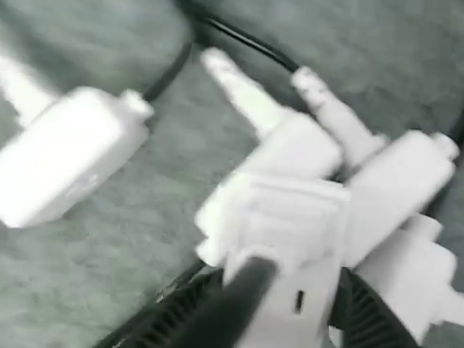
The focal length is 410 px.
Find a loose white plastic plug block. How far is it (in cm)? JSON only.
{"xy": [68, 162], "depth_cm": 12.6}
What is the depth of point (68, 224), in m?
0.157
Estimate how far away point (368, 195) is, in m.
0.129
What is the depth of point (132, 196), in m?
0.156
